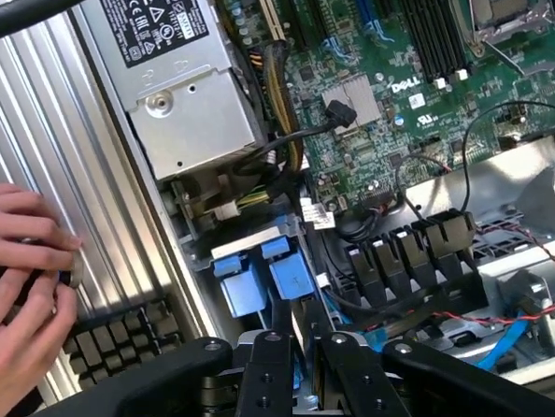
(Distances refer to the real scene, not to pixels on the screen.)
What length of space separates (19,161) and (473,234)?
0.441 meters

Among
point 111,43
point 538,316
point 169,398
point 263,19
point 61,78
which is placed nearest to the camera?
point 169,398

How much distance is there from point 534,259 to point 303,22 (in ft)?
0.915

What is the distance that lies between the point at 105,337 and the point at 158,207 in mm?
235

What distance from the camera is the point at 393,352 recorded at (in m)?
0.102

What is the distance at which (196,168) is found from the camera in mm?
233

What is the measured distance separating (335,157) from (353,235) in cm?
7.7

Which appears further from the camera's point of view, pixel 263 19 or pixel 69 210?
pixel 69 210

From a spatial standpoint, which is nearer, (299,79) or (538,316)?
(538,316)

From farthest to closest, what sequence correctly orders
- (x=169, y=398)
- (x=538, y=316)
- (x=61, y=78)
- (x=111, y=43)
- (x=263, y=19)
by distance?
(x=61, y=78) → (x=263, y=19) → (x=538, y=316) → (x=111, y=43) → (x=169, y=398)

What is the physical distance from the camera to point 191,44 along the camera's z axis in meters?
0.201

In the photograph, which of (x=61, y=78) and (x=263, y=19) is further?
(x=61, y=78)

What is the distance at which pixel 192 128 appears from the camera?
0.209 m

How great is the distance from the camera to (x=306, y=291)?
0.761ft

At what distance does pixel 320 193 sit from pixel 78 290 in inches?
11.33

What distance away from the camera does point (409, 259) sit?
0.292 meters

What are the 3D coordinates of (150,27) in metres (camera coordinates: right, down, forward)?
(-0.070, -0.100, 0.200)

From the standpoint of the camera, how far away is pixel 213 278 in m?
0.240

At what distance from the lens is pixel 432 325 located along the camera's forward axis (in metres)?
0.289

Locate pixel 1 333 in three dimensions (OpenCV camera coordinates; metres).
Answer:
(-0.240, 0.109, 0.311)

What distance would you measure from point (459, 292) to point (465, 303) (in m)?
0.010

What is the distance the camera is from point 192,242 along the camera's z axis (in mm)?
232

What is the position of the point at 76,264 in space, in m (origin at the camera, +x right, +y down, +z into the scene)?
(-0.215, 0.060, 0.385)
